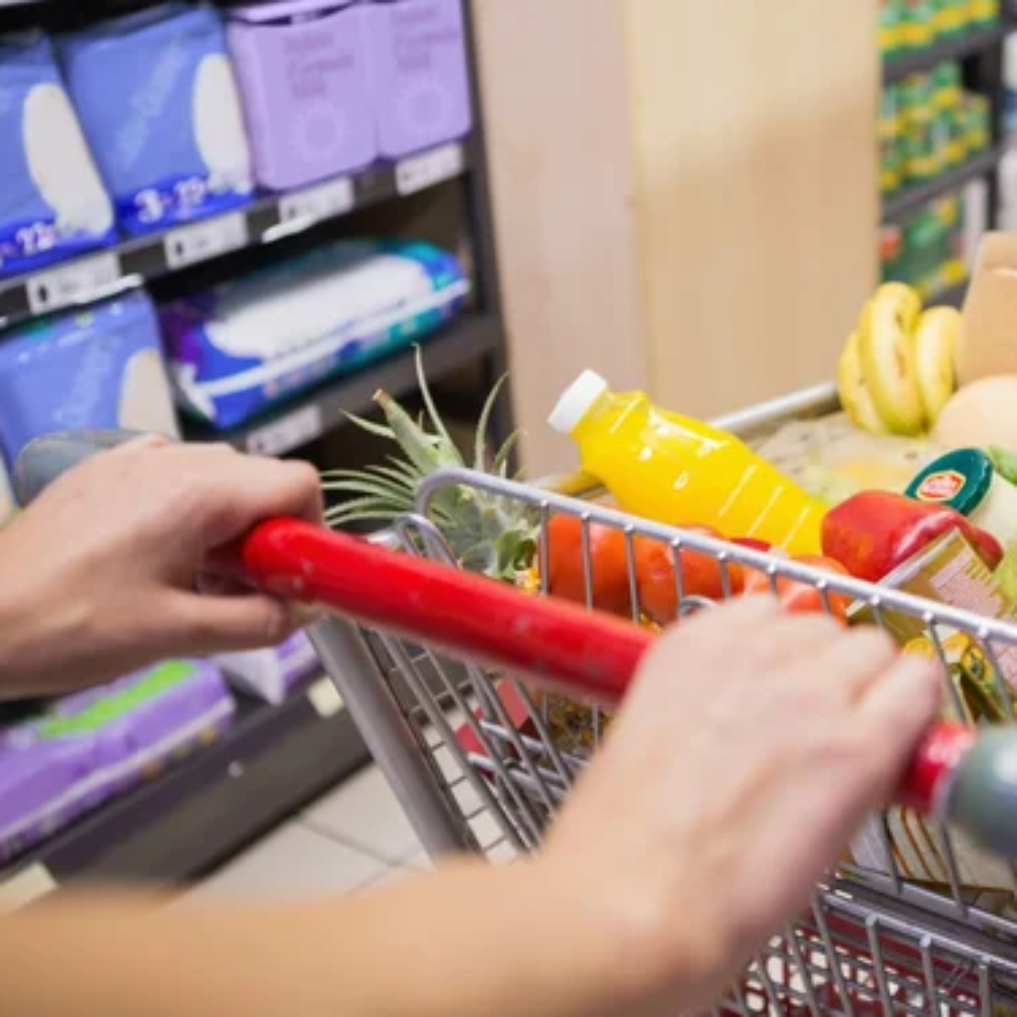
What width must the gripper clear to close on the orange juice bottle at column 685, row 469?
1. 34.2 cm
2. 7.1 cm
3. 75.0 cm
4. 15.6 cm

2.

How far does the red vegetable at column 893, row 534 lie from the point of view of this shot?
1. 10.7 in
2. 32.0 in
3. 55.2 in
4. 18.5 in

3.

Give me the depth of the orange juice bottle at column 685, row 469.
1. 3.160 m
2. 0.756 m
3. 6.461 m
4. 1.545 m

4.

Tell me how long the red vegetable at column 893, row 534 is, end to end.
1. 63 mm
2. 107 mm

2.

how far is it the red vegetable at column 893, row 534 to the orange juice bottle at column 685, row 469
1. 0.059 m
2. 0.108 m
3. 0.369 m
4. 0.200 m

4.

